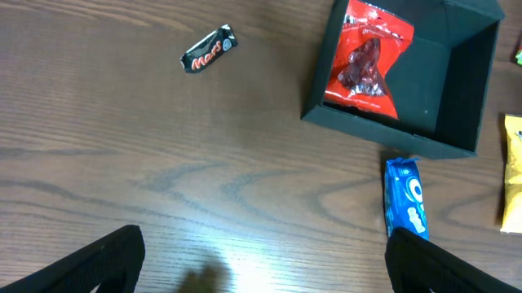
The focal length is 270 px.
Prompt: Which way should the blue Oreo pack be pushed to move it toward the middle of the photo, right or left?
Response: left

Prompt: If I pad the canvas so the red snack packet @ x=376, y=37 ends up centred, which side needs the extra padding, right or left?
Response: right

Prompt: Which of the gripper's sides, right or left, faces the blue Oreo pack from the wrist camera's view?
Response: right

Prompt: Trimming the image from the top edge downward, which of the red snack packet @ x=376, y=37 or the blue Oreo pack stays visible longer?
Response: the blue Oreo pack

